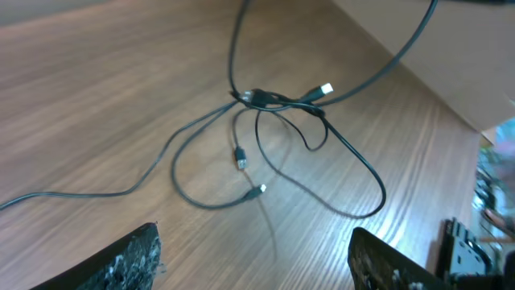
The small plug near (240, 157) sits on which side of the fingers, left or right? The answer is left.
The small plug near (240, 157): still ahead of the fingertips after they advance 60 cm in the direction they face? No.
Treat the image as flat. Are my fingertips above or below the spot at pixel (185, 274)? The fingertips appear above the spot at pixel (185, 274) in the image.
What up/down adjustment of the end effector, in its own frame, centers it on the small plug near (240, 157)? You'd move 11.9 cm down.
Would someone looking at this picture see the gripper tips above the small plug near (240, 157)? No.
